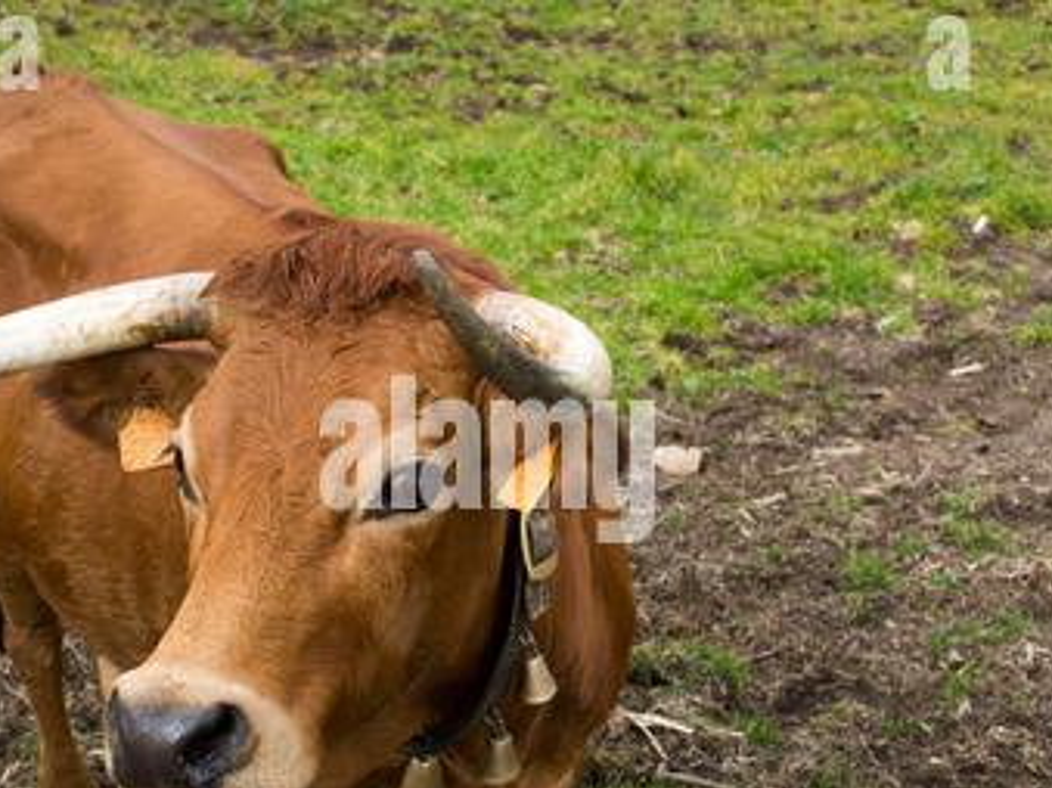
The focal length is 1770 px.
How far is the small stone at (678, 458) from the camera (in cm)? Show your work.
Endpoints: (653, 457), (703, 462)
True size ≈ 19.5 cm
Size in pixels = sqrt((703 - 653)^2 + (462 - 457)^2) = 50 px
Distance from the camera = focal length * true size / size in pixels = 1770 * 19.5 / 50 = 690.3 cm
